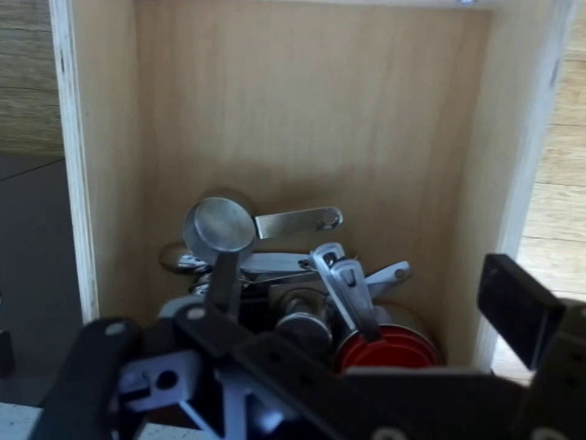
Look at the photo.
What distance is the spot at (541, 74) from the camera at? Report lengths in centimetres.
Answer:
23.3 cm
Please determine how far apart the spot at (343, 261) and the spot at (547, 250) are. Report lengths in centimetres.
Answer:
96.5 cm
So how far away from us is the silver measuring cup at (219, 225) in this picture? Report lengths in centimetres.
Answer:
35.1 cm
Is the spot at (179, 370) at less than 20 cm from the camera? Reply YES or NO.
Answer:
YES
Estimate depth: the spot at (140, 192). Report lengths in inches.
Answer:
14.0 in
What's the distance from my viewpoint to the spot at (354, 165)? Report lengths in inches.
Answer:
13.2 in
